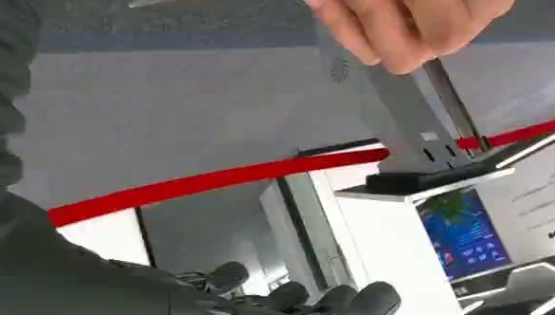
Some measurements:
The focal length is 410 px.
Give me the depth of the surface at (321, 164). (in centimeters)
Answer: Estimated at 125.5 centimeters.
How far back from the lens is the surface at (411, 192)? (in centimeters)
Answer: Roughly 109.5 centimeters.
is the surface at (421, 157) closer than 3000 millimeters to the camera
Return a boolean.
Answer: true
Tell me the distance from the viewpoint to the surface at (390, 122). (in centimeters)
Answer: About 123.1 centimeters from the camera.
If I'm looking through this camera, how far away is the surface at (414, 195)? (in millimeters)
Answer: It's 1072 millimeters away.
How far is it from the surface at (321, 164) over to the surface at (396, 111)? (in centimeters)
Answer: approx 27.5 centimeters
